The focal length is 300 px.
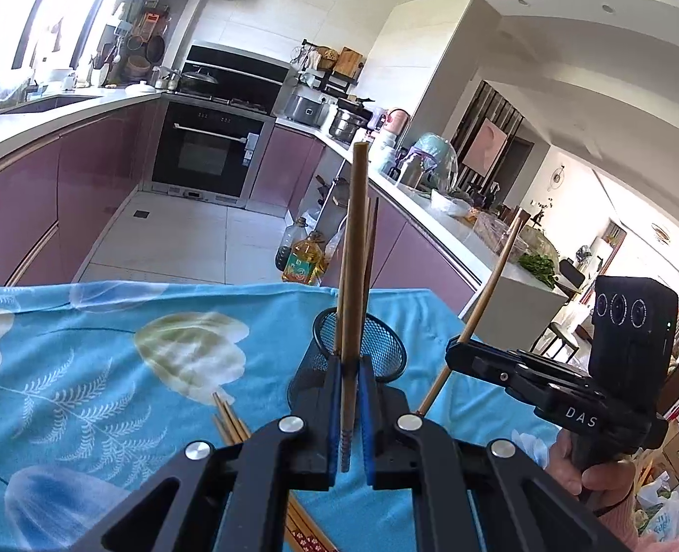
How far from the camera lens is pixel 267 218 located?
2420 millimetres

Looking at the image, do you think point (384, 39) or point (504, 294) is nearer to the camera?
point (504, 294)

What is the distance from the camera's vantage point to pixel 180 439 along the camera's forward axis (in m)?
0.205

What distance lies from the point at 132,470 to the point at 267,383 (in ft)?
0.557

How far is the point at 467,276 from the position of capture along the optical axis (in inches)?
31.17

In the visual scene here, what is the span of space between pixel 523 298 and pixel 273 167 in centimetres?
201.8

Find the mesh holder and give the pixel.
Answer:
[384, 348]

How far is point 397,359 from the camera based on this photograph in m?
0.275

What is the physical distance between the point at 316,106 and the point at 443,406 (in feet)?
8.106

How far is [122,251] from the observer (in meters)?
1.366

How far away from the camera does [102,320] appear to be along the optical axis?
0.250 metres

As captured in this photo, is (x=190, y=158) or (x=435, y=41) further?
(x=190, y=158)

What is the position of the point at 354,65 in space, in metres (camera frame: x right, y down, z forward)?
(0.124, -1.965, 2.335)

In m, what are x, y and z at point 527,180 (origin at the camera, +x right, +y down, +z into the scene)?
(2.993, -1.568, 4.027)

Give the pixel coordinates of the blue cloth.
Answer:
[73, 363]

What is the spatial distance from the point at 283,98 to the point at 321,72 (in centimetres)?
43.9

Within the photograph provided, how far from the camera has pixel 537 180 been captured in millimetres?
3931

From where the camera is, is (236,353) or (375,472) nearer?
(375,472)

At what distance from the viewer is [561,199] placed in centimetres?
394.1
